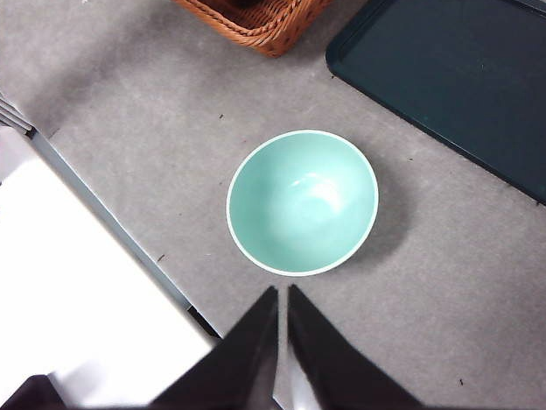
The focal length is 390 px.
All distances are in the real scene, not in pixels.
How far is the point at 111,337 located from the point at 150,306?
45mm

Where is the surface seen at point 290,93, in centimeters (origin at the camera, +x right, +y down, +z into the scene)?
(1.8, -11.5, 40.5)

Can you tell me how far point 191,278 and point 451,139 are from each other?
0.859ft

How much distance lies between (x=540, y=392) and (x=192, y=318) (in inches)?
10.72

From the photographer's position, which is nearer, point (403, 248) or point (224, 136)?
point (403, 248)

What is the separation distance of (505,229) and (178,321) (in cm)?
28.5

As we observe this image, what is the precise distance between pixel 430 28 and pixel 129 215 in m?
0.351

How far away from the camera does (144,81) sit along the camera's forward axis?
0.463 meters

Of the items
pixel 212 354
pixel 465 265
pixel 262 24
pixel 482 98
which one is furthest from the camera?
pixel 262 24

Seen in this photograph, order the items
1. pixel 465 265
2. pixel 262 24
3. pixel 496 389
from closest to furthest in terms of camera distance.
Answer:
pixel 496 389
pixel 465 265
pixel 262 24

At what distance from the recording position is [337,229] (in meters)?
0.335

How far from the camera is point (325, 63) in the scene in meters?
0.404

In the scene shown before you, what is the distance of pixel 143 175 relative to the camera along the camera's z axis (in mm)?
418

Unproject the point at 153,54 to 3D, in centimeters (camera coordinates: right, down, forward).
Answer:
(-14.2, -17.9, 47.4)

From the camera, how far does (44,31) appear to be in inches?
21.35

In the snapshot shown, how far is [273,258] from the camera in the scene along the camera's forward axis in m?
0.315

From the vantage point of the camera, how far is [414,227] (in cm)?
32.9

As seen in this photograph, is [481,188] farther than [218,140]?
No

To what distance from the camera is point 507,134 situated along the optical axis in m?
0.329

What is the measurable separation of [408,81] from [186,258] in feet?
0.875

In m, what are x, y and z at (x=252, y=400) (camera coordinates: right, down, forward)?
(-0.004, 0.038, 0.077)

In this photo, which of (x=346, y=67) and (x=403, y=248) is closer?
(x=403, y=248)

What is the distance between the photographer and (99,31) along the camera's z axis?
0.512 m
